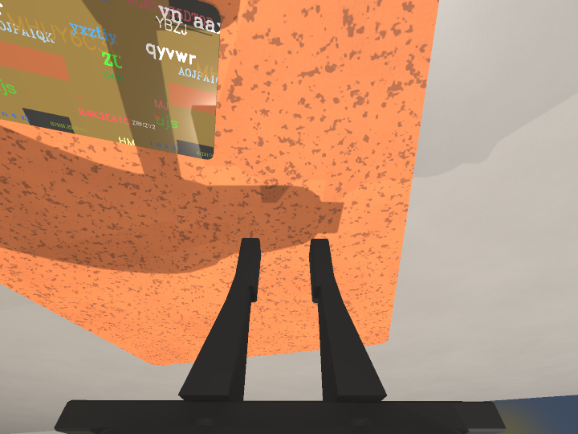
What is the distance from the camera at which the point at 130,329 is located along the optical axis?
0.233 meters

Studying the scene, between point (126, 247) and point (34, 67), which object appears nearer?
point (34, 67)

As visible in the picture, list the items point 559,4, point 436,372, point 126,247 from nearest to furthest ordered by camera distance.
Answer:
point 559,4, point 126,247, point 436,372

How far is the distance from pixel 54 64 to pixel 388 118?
0.395 ft

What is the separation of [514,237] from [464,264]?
33mm

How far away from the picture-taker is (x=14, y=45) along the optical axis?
82mm

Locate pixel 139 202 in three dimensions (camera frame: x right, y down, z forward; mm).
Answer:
(-76, -7, 129)

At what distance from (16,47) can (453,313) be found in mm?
308

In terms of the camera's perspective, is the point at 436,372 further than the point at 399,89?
Yes

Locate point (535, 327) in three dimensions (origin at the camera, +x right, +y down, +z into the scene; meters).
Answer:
(0.242, 0.109, 0.251)

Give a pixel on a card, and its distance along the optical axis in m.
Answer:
(113,70), 0.087 m

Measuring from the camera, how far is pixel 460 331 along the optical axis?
0.254 m

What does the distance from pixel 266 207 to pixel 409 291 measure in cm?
13.9

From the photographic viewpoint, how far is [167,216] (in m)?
0.136

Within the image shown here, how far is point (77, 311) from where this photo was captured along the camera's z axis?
20.7 cm

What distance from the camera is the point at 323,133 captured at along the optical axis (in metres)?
0.105

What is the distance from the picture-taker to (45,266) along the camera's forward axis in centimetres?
16.4

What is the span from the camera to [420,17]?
0.261 feet
